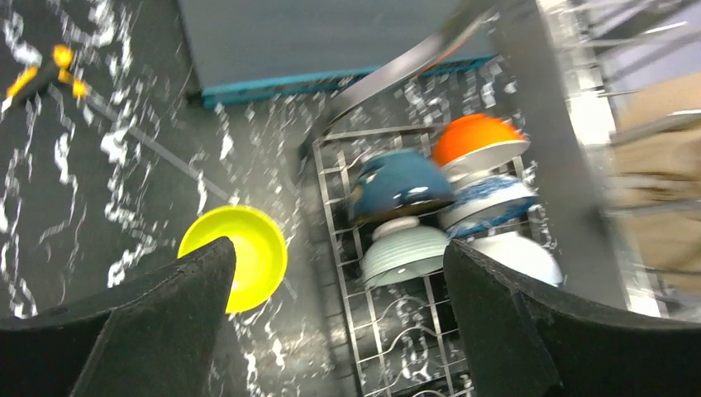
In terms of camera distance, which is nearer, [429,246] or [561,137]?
[561,137]

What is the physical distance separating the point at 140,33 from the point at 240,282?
13.31 inches

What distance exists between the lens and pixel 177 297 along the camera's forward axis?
3.81 inches

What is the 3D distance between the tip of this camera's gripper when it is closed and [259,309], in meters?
0.322

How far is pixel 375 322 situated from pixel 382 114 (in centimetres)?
29.6

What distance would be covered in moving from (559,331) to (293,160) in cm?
43.1

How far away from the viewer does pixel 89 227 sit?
1.297ft

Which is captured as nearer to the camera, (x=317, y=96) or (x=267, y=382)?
(x=267, y=382)

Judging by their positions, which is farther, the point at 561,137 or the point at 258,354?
the point at 258,354

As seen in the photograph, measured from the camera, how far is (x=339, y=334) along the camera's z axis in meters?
0.457

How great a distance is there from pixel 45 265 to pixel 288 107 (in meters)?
0.333

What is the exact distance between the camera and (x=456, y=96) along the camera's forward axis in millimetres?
578

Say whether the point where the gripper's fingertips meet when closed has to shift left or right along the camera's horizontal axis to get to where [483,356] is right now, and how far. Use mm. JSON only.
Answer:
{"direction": "right", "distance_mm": 45}

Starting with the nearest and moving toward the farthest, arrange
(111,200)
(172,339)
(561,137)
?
(172,339)
(561,137)
(111,200)

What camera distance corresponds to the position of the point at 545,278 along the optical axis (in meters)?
0.394

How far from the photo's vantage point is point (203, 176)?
0.441 meters

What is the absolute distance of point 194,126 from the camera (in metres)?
0.448

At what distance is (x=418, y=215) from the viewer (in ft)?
1.424

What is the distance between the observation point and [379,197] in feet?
1.198

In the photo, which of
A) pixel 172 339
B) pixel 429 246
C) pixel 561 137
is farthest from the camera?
pixel 429 246

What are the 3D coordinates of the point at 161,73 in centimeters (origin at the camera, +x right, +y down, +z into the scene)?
(-23.0, -16.3, 44.7)

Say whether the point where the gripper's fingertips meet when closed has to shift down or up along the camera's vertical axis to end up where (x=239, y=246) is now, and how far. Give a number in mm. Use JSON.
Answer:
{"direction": "down", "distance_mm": 35}

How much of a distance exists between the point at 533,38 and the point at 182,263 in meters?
0.160

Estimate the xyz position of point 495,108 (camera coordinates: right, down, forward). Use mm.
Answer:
(255, -157, 597)

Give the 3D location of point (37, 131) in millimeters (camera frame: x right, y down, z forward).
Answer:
(-344, -79, 396)

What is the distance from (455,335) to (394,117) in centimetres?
32.7

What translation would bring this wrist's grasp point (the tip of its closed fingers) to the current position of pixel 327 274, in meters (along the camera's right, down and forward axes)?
(-0.019, 0.076, 0.317)
